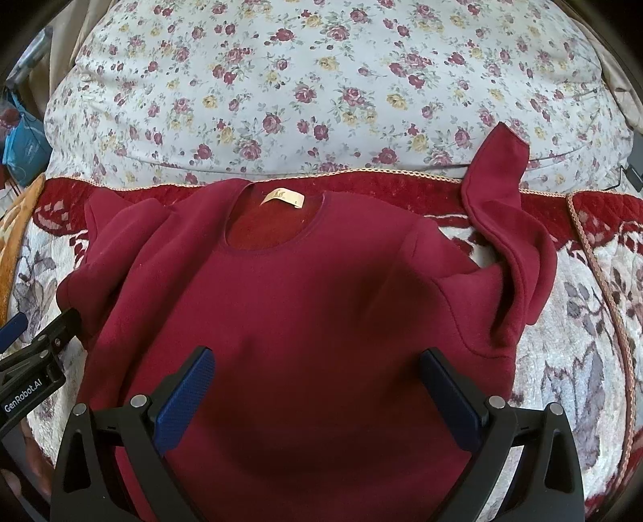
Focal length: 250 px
camera depth of pixel column 133, row 290 (millimeters) = 143
pixel column 161, row 288 distance from viewpoint (millimeters) = 156
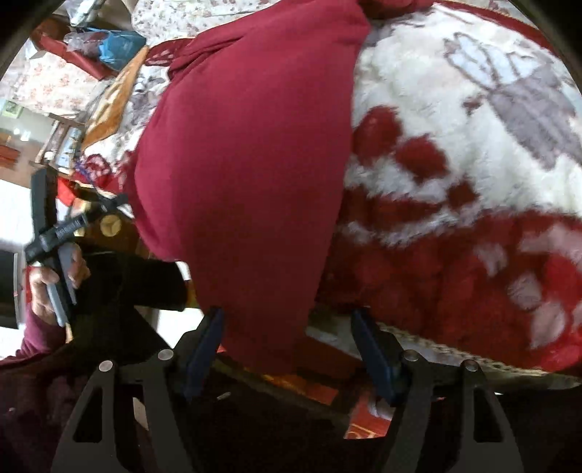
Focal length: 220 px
camera depth of pixel column 406, row 239 (millimeters) = 92
pixel column 359, row 87 distance from viewpoint (millimeters) = 93
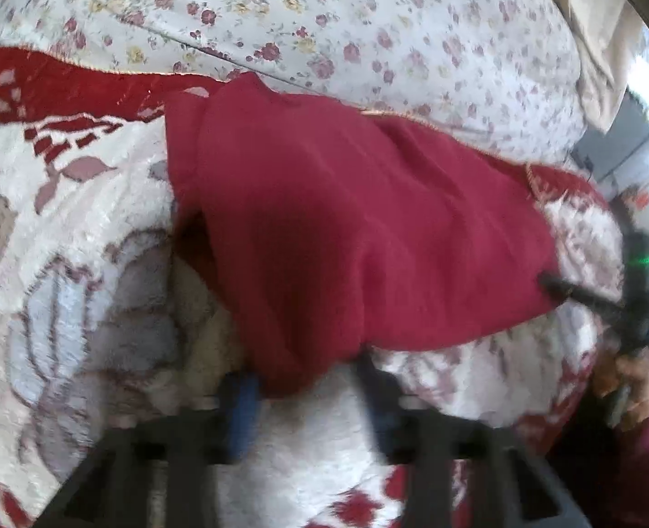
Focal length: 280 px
camera depth of pixel column 77, row 254 (millimeters) = 113
pixel column 499, row 141 distance from viewpoint (millimeters) = 478
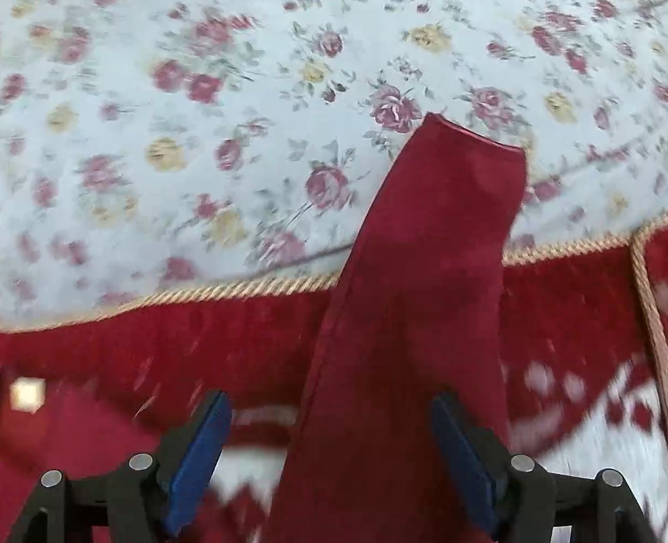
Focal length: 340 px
camera depth of pixel column 87, row 115 (millimeters) = 170
pixel column 317, row 15 distance from viewpoint (millimeters) = 167
